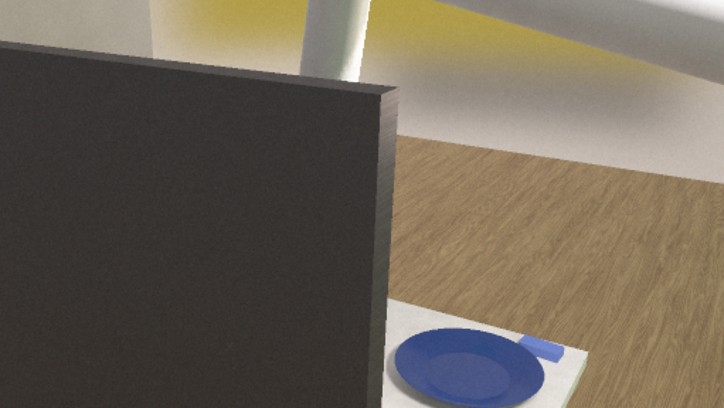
| the block seen at (543, 349)-the spot at (692, 27) closer to camera | spot at (692, 27) |
| the plate seen at (469, 367) distance from lens (m) | 1.2 |
| 3D dist the spot at (218, 183) to the plate seen at (469, 367) (m) | 0.9 |
| depth at the spot at (396, 360) (m) | 1.2 |
| lens-to-spot at (422, 337) distance (m) | 1.3 |
| the spot at (444, 371) depth (m) | 1.2 |
